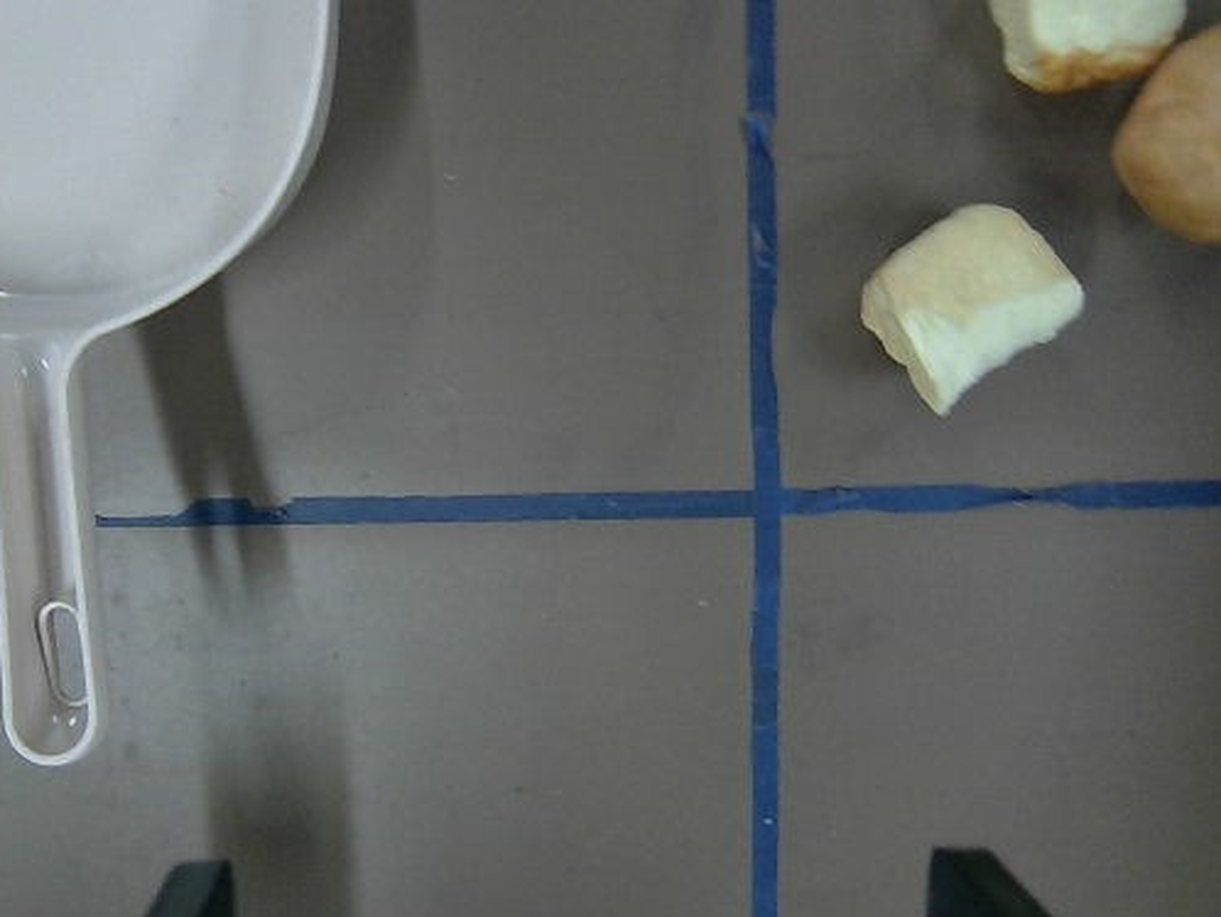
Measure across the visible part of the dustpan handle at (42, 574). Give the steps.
Physical span ≈ 12.9 cm
Edges: (21, 348), (61, 763)
Span in the image = √((61 − 21)² + (763 − 348)²) = 417 px
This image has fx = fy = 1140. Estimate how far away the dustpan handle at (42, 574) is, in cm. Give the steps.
Depth = focal length × physical span ÷ span in the image = 1140 × 12.9 ÷ 417 = 35.3 cm
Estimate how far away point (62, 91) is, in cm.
40.4
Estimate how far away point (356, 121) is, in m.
0.403
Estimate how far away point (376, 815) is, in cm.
44.1
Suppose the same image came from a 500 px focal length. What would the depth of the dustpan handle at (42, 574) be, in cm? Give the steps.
Depth = focal length × physical span ÷ span in the image = 500 × 12.9 ÷ 417 = 15.5 cm
